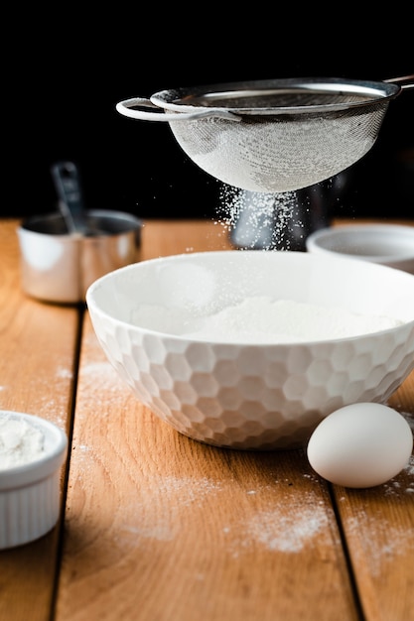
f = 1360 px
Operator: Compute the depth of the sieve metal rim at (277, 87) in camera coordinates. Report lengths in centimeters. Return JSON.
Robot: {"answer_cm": 94.1}
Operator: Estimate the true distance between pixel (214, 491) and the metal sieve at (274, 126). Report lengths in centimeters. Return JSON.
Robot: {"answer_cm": 23.4}
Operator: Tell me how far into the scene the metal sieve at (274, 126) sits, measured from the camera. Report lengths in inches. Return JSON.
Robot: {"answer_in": 33.5}
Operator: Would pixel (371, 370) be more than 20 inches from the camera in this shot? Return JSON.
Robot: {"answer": true}
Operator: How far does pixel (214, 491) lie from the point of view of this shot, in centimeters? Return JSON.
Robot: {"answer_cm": 77.3}
